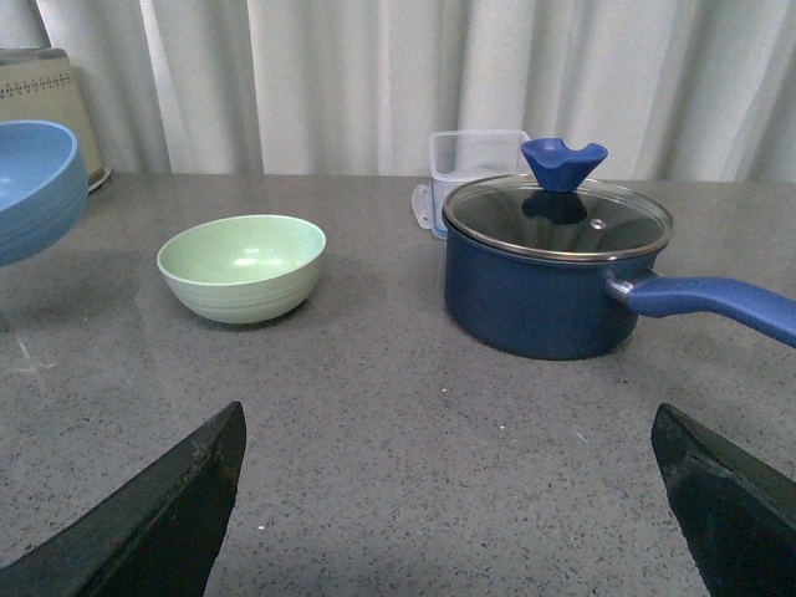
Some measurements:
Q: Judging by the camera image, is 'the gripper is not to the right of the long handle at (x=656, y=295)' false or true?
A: true
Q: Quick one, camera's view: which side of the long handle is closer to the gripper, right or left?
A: left
